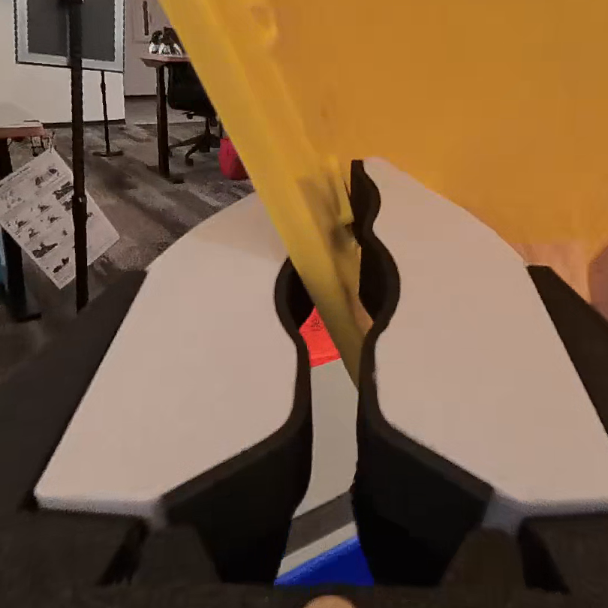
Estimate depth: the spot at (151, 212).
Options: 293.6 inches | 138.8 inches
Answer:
138.8 inches
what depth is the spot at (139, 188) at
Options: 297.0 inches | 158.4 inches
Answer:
158.4 inches
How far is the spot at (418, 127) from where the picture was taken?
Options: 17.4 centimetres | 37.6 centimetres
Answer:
17.4 centimetres
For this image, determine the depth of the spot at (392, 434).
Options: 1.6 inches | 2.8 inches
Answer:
2.8 inches
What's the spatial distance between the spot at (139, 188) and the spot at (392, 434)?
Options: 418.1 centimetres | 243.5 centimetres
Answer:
418.1 centimetres
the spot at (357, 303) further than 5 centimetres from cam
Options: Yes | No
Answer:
Yes
